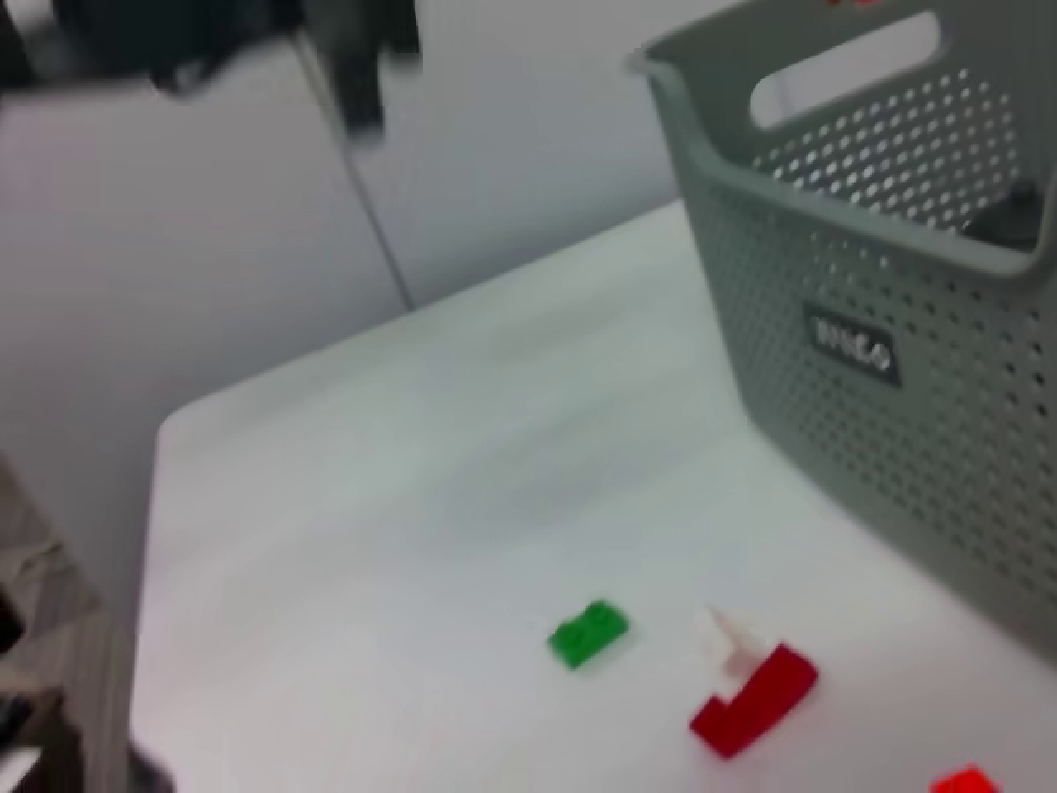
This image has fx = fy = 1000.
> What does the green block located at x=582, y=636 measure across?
The green block located at x=582, y=636: about 1.7 centimetres.
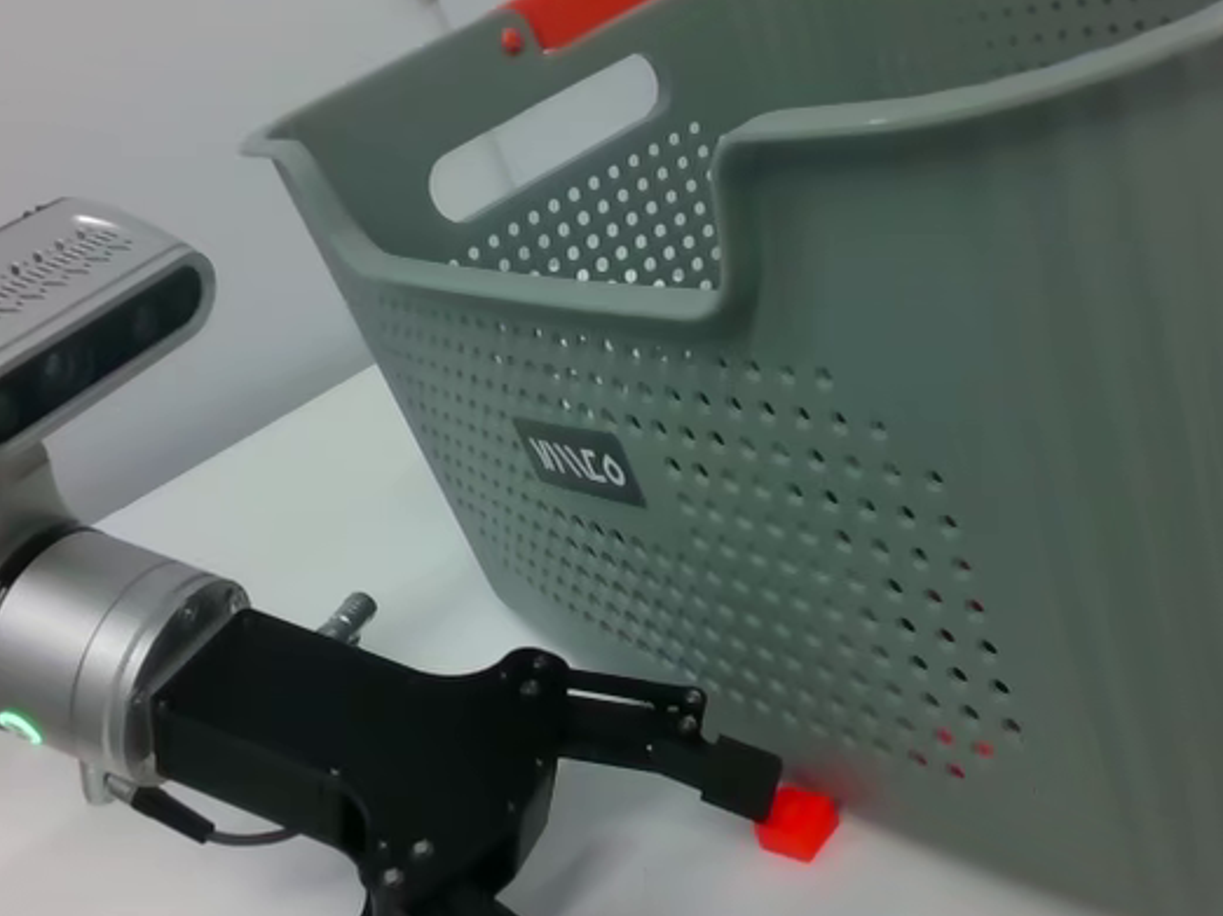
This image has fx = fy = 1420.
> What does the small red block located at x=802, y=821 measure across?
The small red block located at x=802, y=821: about 1.7 centimetres.
